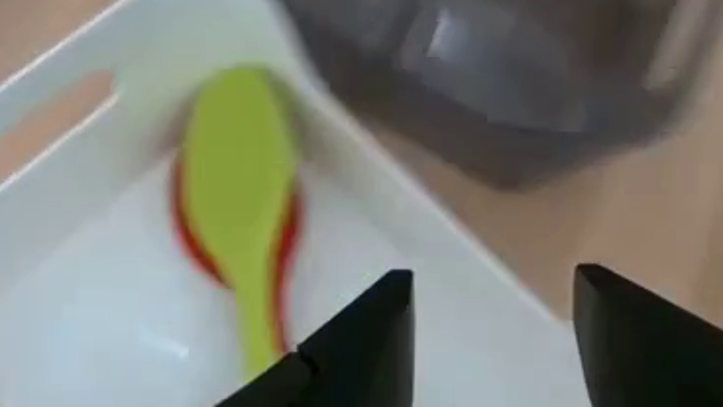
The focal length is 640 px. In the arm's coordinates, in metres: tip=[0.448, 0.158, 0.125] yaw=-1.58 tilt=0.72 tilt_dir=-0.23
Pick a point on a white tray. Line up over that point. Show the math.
White tray: at (24, 315)
Spot straight below the gripper: (394, 352)
Error right in the image ≈ -0.121 m
Error up in the image ≈ 0.009 m
Image right, in the arm's axes = (cos(yaw), sin(yaw)) = (cos(-1.58), sin(-1.58)) = (-0.009, -1.000)
Image up, in the arm's axes = (-sin(yaw), cos(yaw)) = (1.000, -0.009)
Move = error right * image right + error up * image up = -0.121 * (-0.009, -1.000) + 0.009 * (1.000, -0.009) = (0.010, 0.121) m
New position = tip + move = (0.448, 0.158) + (0.010, 0.121) = (0.458, 0.279) m
Distance to move = sqrt(0.010^2 + 0.121^2) = 0.121 m
Lined up before the move (within 0.02 m)? 0.121 >= 0.02, so no
